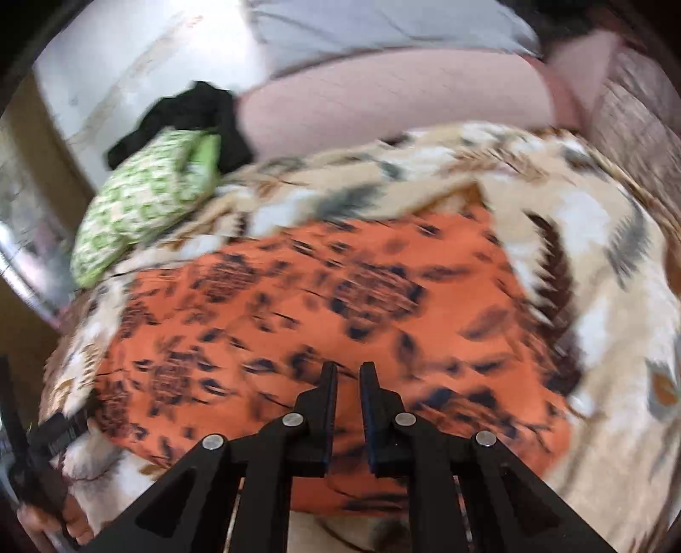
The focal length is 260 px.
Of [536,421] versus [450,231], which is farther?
[450,231]

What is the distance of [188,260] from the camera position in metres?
0.36

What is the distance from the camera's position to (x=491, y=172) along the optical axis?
286mm

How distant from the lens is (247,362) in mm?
197

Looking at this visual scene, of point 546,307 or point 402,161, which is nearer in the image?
point 546,307

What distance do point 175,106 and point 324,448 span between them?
27.80 inches

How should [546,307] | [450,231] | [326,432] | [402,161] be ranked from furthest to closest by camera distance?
[402,161] > [450,231] > [546,307] > [326,432]

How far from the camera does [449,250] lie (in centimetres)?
20.4

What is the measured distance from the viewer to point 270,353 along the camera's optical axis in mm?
200

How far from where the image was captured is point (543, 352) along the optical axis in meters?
0.12

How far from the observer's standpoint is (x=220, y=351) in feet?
0.68

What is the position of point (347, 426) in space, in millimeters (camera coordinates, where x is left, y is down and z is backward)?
(-1, 78, -149)

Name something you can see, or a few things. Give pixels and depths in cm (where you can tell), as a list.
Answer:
- pillow [145,204]: 37.4 cm
- cloth [324,323]: 20.6 cm
- blanket [596,264]

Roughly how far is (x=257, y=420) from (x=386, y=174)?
0.34 metres

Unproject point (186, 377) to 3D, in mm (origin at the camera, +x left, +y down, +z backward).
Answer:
(144, 70, -199)

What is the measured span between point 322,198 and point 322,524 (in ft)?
1.17

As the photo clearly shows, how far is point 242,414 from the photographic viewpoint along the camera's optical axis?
0.17m

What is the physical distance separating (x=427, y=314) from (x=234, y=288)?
0.20 m
